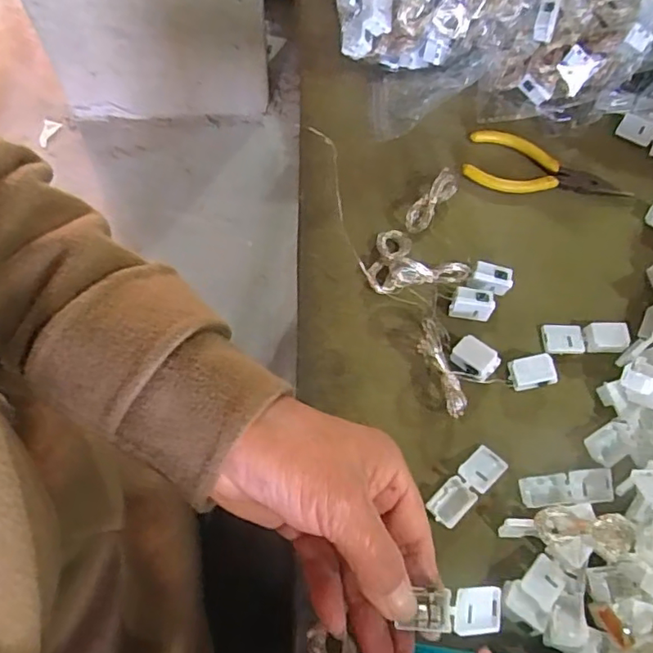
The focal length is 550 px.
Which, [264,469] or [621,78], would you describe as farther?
[621,78]

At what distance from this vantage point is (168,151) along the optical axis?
1.22 m

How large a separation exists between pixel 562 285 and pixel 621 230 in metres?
0.07

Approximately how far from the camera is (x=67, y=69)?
112.4cm

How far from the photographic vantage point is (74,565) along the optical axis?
32.2 cm

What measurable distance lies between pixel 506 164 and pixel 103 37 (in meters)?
0.93

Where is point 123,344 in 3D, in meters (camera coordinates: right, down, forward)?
(-0.090, 0.008, 0.245)

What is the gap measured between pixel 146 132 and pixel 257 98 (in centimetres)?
25.7

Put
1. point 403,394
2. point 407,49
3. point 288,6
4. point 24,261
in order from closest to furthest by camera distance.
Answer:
point 24,261 → point 403,394 → point 407,49 → point 288,6

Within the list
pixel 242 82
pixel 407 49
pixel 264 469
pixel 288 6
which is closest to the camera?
pixel 264 469

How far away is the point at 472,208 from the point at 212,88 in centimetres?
91.8

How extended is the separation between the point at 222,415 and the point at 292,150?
1083 millimetres

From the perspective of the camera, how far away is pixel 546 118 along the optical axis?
0.43 metres

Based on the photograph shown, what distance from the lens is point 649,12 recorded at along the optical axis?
0.37 metres

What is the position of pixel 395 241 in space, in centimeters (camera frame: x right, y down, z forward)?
(4.8, -5.9, 38.5)

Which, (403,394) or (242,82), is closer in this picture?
(403,394)

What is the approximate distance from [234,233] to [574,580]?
3.400 ft

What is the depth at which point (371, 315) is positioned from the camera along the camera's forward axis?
14.52 inches

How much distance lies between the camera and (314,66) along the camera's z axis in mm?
453

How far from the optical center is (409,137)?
41.4cm

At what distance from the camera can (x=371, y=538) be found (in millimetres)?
237

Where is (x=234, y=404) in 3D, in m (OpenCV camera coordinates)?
(-0.040, 0.034, 0.237)

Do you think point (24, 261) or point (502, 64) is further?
point (502, 64)
